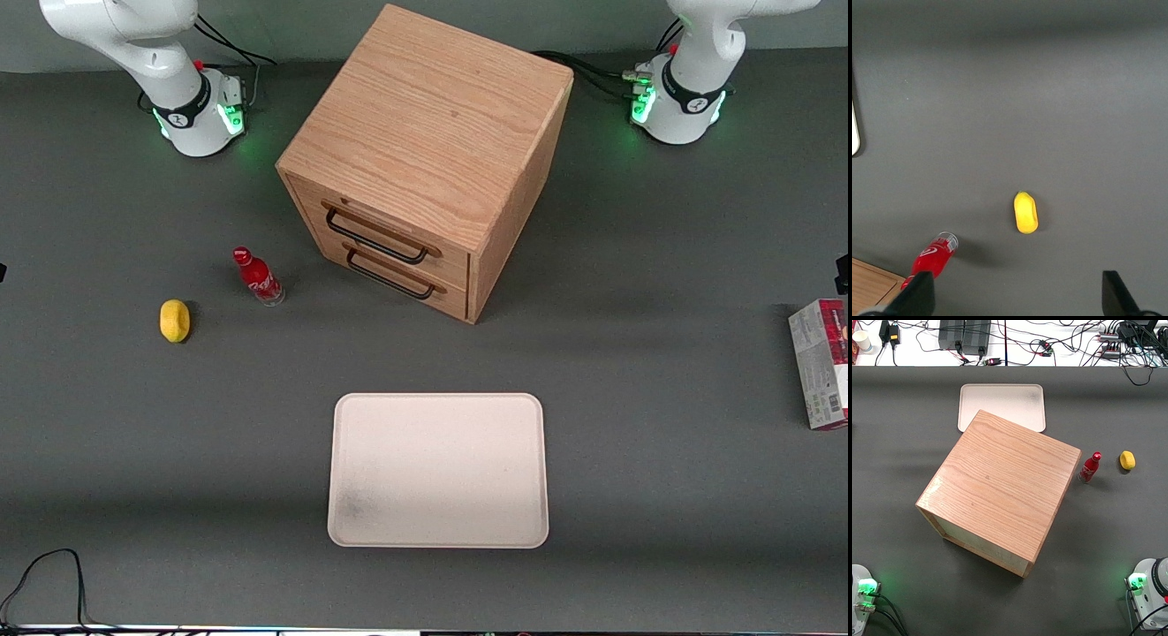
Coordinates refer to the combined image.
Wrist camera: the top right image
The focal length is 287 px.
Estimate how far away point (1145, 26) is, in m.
0.539
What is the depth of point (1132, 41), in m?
0.545
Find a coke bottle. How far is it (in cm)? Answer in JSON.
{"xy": [932, 258], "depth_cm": 52.3}
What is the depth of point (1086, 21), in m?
0.539
